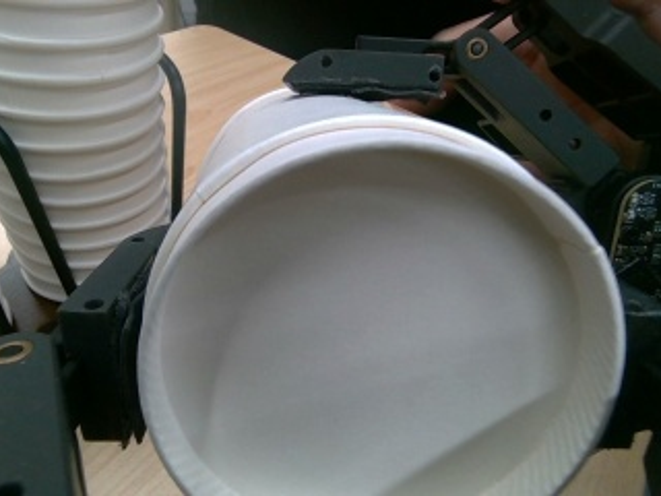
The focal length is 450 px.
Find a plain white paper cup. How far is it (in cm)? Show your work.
Location: (381, 356)
Edge pixels: (148, 291), (616, 294)
Apparent size = √((616 − 148)² + (294 − 291)²) = 468 px
True size ≈ 6.8 cm
Depth = focal length × true size / apparent size = 450 × 6.8 / 468 = 6.5 cm
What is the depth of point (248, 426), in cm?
7.4
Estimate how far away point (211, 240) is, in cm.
6.5
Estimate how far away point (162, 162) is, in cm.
23.2
